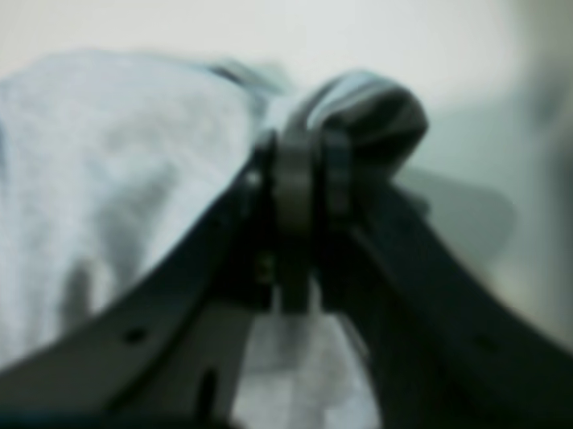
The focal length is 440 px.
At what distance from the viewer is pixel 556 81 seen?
121 mm

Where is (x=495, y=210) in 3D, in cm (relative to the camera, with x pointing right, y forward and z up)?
(6.2, 12.7, 0.1)

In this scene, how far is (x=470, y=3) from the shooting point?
0.138 meters

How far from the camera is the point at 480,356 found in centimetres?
5.5

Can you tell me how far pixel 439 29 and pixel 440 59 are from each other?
11 millimetres

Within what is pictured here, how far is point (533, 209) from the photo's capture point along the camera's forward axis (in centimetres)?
12.1

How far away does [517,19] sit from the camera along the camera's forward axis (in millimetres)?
128

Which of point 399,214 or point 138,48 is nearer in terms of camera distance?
point 399,214

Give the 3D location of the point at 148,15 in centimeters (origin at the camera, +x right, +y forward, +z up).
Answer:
(-7.9, 25.1, 11.5)

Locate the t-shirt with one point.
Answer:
(56, 169)

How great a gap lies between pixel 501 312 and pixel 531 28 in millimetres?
104

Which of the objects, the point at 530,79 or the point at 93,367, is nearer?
the point at 93,367

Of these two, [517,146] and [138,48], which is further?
[138,48]

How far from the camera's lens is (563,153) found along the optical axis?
118 millimetres

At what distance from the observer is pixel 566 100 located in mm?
119

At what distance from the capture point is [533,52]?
125mm

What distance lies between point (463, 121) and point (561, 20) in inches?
1.55

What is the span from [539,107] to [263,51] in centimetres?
11.5
